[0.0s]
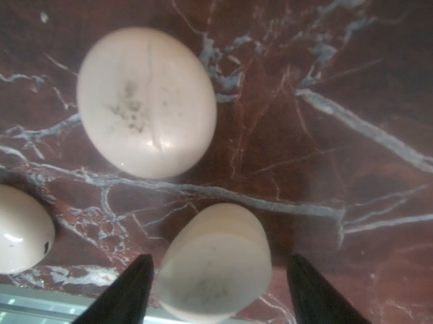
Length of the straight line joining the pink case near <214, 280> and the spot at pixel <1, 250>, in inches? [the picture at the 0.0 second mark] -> 4
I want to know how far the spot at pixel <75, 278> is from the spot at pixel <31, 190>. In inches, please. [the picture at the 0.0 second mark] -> 3
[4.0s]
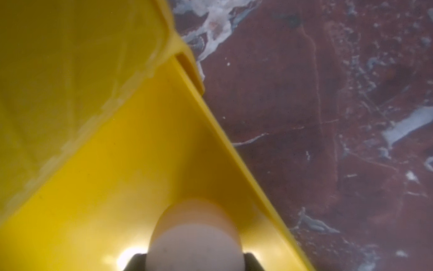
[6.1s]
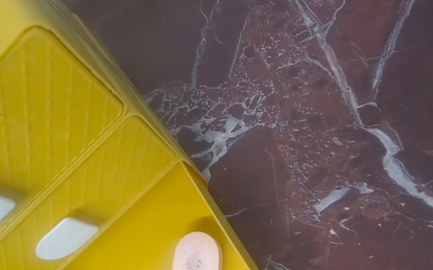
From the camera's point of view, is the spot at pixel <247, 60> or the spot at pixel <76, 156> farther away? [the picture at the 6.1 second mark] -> spot at pixel <247, 60>
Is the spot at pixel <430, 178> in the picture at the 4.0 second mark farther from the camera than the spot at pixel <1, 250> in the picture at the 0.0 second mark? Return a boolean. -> true
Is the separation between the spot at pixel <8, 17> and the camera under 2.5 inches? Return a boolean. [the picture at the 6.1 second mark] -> false
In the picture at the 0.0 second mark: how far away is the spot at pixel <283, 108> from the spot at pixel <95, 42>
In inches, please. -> 3
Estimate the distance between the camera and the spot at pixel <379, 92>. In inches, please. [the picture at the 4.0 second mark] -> 5
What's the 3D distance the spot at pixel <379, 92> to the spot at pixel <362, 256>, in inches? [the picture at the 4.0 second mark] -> 3
